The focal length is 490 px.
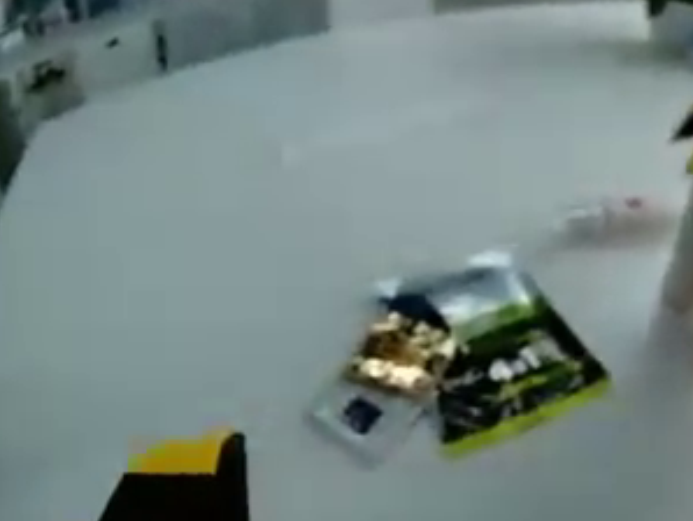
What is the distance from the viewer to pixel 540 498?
0.771ft

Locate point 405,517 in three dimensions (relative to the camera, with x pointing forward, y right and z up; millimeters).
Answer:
(245, 23, -140)

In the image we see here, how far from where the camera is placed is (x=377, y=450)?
28.2 cm

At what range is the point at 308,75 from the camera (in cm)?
84.8

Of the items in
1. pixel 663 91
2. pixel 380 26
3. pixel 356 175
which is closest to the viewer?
pixel 356 175

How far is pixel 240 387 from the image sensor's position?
1.101ft

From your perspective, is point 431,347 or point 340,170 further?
point 340,170

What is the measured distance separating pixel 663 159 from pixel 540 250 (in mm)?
250

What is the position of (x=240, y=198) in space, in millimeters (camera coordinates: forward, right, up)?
(534, -119, 64)

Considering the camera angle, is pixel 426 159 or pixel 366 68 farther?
pixel 366 68

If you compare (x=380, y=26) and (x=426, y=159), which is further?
(x=380, y=26)

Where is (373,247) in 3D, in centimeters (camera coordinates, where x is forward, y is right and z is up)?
(43.4, 2.4, 1.1)

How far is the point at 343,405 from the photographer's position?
1.018 ft

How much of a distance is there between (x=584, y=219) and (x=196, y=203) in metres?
0.41

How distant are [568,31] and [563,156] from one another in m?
0.69

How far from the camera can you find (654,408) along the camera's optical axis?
10.07 inches

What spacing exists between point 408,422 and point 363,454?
3.5 cm

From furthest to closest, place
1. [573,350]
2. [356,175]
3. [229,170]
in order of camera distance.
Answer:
1. [229,170]
2. [356,175]
3. [573,350]

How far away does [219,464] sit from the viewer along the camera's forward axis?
10.0cm

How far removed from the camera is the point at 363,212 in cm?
47.8

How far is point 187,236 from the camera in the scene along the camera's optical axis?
491 mm

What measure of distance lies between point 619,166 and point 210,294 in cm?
44.8

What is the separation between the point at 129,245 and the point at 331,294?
9.84 inches
